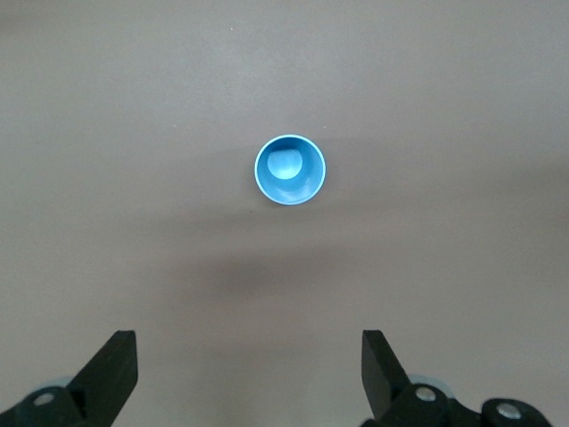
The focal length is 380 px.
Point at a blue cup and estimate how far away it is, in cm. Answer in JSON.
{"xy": [289, 167], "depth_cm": 51.5}
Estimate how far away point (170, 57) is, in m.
0.49
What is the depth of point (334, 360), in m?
0.58
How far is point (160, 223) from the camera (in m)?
0.53
